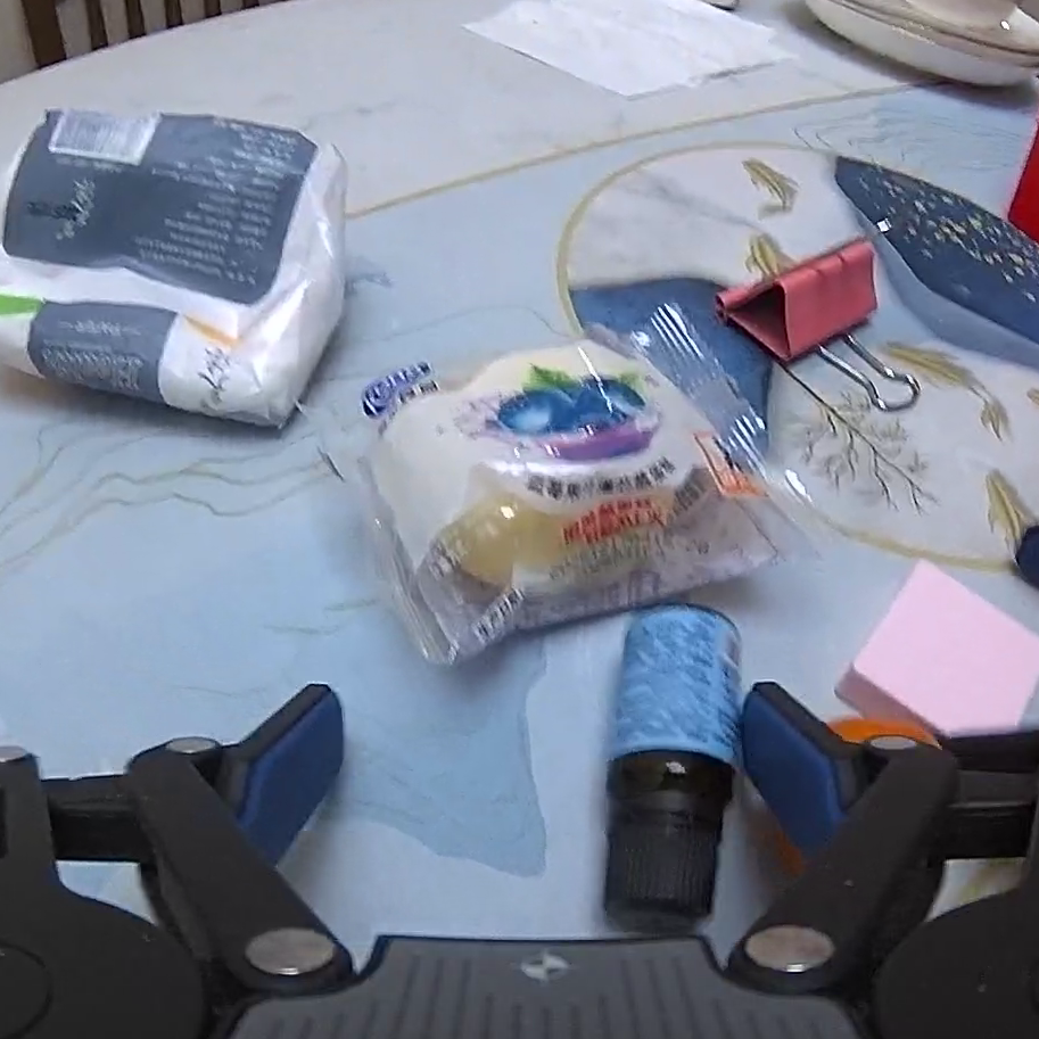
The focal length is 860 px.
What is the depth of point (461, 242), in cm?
29.5
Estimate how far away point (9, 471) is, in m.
0.211
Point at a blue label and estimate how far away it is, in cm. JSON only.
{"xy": [671, 741], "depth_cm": 14.8}
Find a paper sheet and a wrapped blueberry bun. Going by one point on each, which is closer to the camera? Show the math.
Paper sheet: at (632, 35), depth: about 46.0 cm
Wrapped blueberry bun: at (563, 479), depth: about 16.5 cm
Depths: 16.5 < 46.0
Closer to the camera: wrapped blueberry bun
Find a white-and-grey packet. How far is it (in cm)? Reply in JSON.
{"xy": [159, 263], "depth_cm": 22.4}
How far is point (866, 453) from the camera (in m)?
0.236
